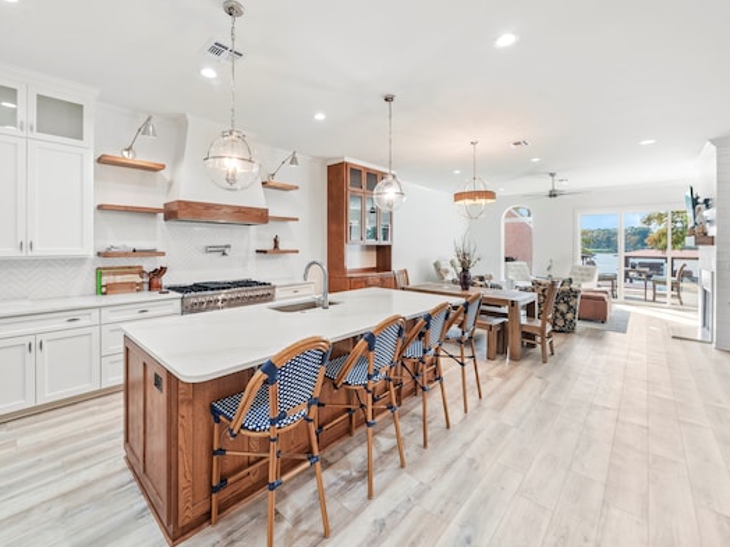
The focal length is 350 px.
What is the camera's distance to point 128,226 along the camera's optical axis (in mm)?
3624

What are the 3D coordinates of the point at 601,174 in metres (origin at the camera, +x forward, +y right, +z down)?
(7.14, 4.63, -1.95)

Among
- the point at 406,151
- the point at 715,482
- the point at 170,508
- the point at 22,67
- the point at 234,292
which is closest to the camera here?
the point at 170,508

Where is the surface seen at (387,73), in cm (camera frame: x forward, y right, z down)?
(288, 18, -164)

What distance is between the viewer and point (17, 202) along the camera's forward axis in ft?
8.88

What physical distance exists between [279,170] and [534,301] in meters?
4.08

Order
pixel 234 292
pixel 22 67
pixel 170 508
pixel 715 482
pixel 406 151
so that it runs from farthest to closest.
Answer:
pixel 406 151, pixel 234 292, pixel 22 67, pixel 715 482, pixel 170 508

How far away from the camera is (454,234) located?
376 inches

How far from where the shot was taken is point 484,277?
720 cm

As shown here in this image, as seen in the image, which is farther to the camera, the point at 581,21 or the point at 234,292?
the point at 234,292

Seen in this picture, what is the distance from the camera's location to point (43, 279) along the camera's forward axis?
10.1ft

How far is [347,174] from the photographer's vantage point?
18.0ft

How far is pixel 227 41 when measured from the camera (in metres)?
2.39

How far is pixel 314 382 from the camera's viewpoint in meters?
1.62

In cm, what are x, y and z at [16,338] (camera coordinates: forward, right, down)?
(251, -265, 50)

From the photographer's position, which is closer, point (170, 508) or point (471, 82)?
point (170, 508)

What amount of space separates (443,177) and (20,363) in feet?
22.3

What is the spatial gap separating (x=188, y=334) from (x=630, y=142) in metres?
5.94

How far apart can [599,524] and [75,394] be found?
3748mm

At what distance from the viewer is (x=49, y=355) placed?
105 inches

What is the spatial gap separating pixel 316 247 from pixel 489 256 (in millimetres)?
6124

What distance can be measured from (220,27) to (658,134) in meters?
5.23

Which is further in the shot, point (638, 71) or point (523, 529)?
point (638, 71)
